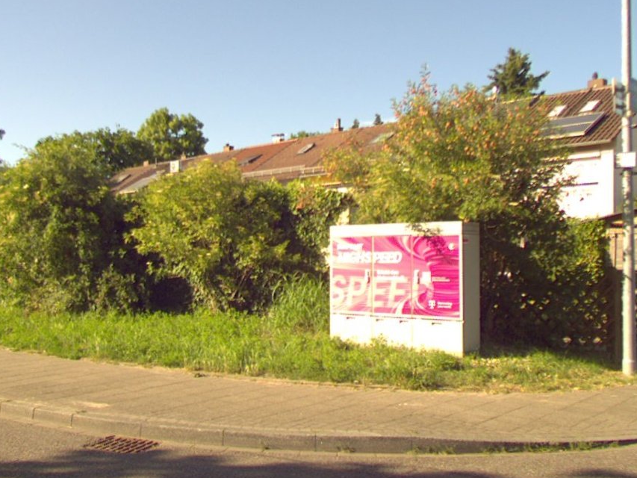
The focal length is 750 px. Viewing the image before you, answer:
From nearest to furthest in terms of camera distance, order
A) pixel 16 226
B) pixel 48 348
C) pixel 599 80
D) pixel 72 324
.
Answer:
pixel 48 348
pixel 72 324
pixel 16 226
pixel 599 80

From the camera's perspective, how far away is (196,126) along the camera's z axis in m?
71.9

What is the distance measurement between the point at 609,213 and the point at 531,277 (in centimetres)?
395

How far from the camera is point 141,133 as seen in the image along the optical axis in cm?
6914

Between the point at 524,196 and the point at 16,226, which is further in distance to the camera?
the point at 16,226

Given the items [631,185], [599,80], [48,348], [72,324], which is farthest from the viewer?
[599,80]

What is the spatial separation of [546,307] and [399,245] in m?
2.20

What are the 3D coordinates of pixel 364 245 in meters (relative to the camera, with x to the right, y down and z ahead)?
(0.61, 0.09, 10.35)

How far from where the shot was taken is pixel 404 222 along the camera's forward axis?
38.1 feet

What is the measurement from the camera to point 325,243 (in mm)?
12877

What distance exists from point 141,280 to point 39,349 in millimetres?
3871

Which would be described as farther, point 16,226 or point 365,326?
point 16,226

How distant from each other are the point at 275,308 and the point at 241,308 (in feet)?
2.23

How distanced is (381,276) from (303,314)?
1.90 meters

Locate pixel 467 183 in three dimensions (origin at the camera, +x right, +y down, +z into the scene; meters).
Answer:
(1.91, -0.70, 10.01)

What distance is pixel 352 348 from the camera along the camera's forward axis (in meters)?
10.1

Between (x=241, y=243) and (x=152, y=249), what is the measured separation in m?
1.72

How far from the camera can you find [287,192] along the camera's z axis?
1329 cm

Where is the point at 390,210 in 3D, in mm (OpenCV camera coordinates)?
(1015, -407, 11038)

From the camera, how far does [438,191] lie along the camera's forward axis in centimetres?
1019

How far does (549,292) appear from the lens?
10437 mm

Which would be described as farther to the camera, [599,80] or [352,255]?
[599,80]

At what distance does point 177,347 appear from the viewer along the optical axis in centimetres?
956
